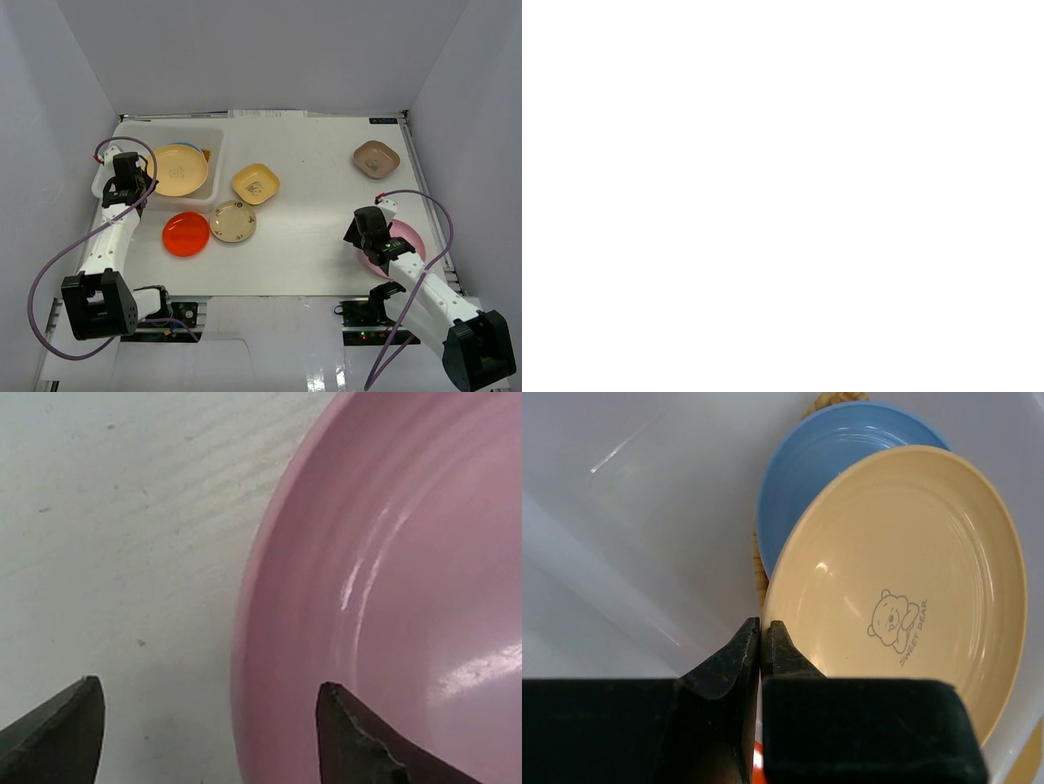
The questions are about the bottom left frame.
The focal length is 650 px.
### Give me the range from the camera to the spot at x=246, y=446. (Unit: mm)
168 millimeters

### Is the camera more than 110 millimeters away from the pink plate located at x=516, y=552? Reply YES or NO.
YES

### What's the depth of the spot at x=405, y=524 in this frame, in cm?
16.1 centimeters

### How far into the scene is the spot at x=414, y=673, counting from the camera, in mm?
164 millimeters

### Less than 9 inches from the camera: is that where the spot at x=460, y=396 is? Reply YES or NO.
YES

